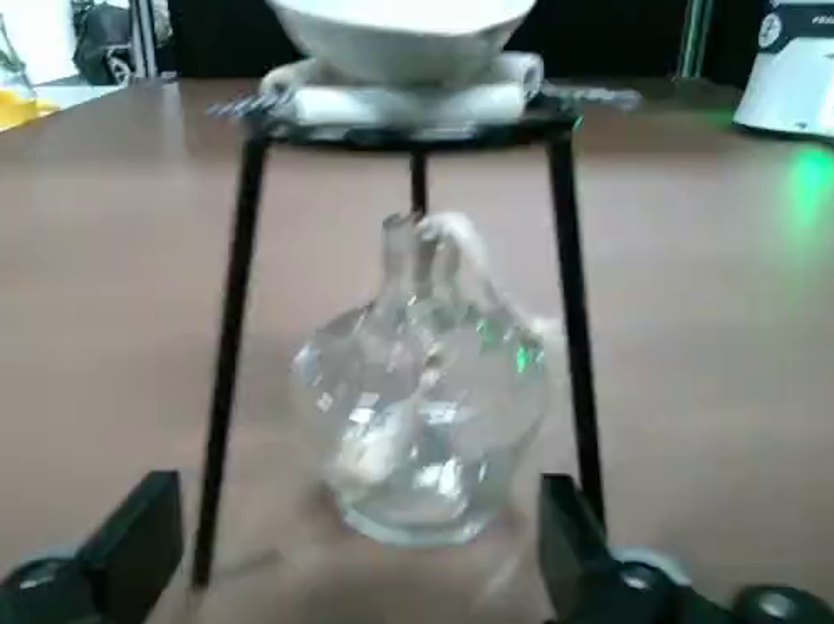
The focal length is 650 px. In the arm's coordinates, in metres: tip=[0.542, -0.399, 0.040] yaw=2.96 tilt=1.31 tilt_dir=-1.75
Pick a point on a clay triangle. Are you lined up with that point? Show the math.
Clay triangle: at (505, 99)
Spot straight below the gripper: (371, 610)
Gap right in the picture ≈ 0.033 m
Gap up in the picture ≈ 0.016 m
Picture right, in the arm's axes = (cos(yaw), sin(yaw)) = (cos(2.96), sin(2.96)) = (-0.984, 0.181)
Picture up, in the arm's axes = (-sin(yaw), cos(yaw)) = (-0.181, -0.984)
Move = gap right * picture right + gap up * picture up = 0.033 * (-0.984, 0.181) + 0.016 * (-0.181, -0.984) = (-0.035, -0.010) m
Goal = tip + move = (0.542, -0.399) + (-0.035, -0.010) = (0.507, -0.409) m
Length of the move = sqrt((-0.035)^2 + (-0.010)^2) = 0.036 m
Lined up (within 0.02 m)? 0.036 >= 0.02, so no
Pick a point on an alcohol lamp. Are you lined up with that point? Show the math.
Alcohol lamp: at (423, 410)
Spot straight below the gripper: (371, 610)
Gap right in the picture ≈ 0.015 m
Gap up in the picture ≈ 0.023 m
Picture right, in the arm's axes = (cos(yaw), sin(yaw)) = (cos(2.96), sin(2.96)) = (-0.984, 0.181)
Picture up, in the arm's axes = (-sin(yaw), cos(yaw)) = (-0.181, -0.984)
Move = gap right * picture right + gap up * picture up = 0.015 * (-0.984, 0.181) + 0.023 * (-0.181, -0.984) = (-0.019, -0.020) m
Goal = tip + move = (0.542, -0.399) + (-0.019, -0.020) = (0.523, -0.419) m
Length of the move = sqrt((-0.019)^2 + (-0.020)^2) = 0.028 m
Lined up (within 0.02 m)? 0.028 >= 0.02, so no
